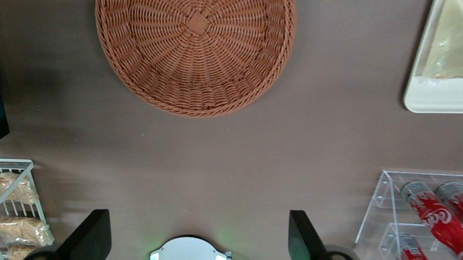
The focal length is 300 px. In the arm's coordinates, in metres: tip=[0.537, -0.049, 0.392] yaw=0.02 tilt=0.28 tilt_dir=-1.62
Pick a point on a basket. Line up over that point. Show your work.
Basket: pixel (197, 19)
Going straight down, the gripper lands at: (219, 49)
Error right in the image: about -0.035 m
Error up in the image: about 0.049 m
Image right, in the arm's axes = (cos(yaw), sin(yaw)) = (cos(0.02), sin(0.02)) = (1.000, 0.020)
Image up, in the arm's axes = (-sin(yaw), cos(yaw)) = (-0.020, 1.000)
Move = error right * image right + error up * image up = -0.035 * (1.000, 0.020) + 0.049 * (-0.020, 1.000) = (-0.036, 0.048) m
Goal = tip + move = (0.537, -0.049) + (-0.036, 0.048) = (0.501, -0.001) m
Length of the move = sqrt((-0.036)^2 + 0.048^2) = 0.060 m
Already lined up (within 0.02 m)? 0.060 >= 0.02, so no
